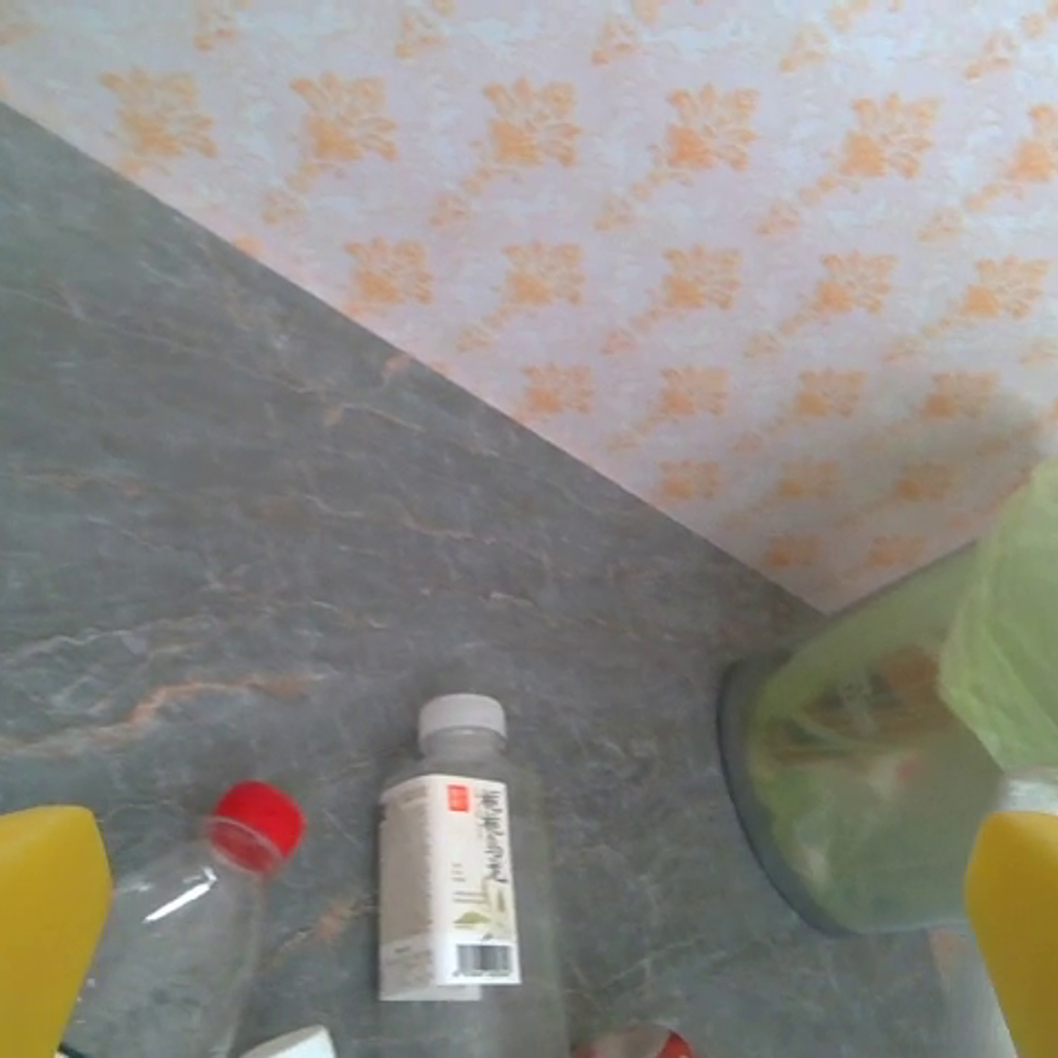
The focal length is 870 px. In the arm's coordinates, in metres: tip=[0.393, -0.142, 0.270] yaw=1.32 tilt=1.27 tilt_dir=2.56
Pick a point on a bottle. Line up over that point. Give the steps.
Bottle: pixel (470, 964)
Where the gripper would land: left of the image
Offset right in the image ≈ 0.168 m
Offset up in the image ≈ 0.046 m
Image right, in the arm's axes = (cos(yaw), sin(yaw)) = (cos(1.32), sin(1.32)) = (0.248, 0.969)
Image up, in the arm's axes = (-sin(yaw), cos(yaw)) = (-0.969, 0.248)
Move = offset right * image right + offset up * image up = 0.168 * (0.248, 0.969) + 0.046 * (-0.969, 0.248) = (-0.003, 0.174) m
Target = tip + move = (0.393, -0.142) + (-0.003, 0.174) = (0.390, 0.032) m
Distance to move = sqrt((-0.003)^2 + 0.174^2) = 0.174 m
Already lined up (within 0.02 m)? 0.174 >= 0.02, so no
